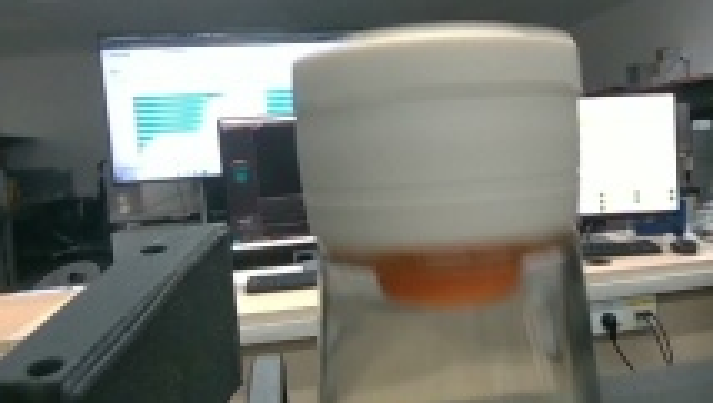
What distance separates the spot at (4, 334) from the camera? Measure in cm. 142.9 cm
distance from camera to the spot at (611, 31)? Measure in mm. 5586 mm
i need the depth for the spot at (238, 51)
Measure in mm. 4114 mm
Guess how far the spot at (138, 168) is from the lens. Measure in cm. 419.1 cm
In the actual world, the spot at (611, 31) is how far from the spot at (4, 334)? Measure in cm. 520.0 cm
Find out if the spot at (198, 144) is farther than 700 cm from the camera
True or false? false
